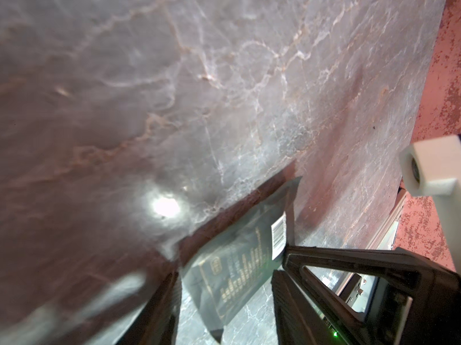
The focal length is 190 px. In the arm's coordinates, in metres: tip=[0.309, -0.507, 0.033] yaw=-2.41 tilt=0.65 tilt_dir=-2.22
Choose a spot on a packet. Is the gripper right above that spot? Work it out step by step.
Packet: pixel (234, 264)
Spot straight below the gripper: (211, 262)
Error right in the picture ≈ 0.015 m
Error up in the picture ≈ -0.010 m
Picture right, in the arm's axes = (cos(yaw), sin(yaw)) = (cos(-2.41), sin(-2.41)) = (-0.744, -0.668)
Picture up, in the arm's axes = (-sin(yaw), cos(yaw)) = (0.668, -0.744)
Move = error right × picture right + error up × picture up = 0.015 × (-0.744, -0.668) + (-0.010) × (0.668, -0.744) = (-0.018, -0.003) m
Goal = tip + move = (0.309, -0.507) + (-0.018, -0.003) = (0.291, -0.510) m
Distance to move = √((-0.018)² + (-0.003)²) = 0.018 m
Lined up (within 0.02 m)? 0.018 < 0.02, so yes
